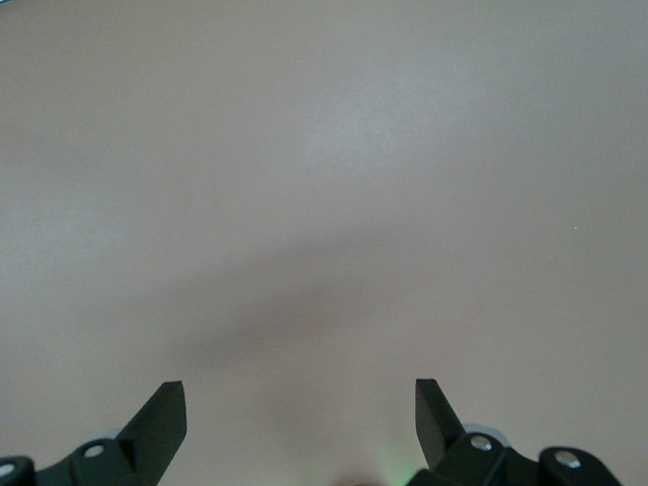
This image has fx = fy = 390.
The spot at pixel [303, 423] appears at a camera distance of 70 cm.
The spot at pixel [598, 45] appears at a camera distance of 57 cm.
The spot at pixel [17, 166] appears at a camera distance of 63 cm.
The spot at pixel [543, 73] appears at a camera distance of 58 cm.
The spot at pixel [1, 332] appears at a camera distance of 68 cm.
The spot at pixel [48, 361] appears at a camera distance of 69 cm.
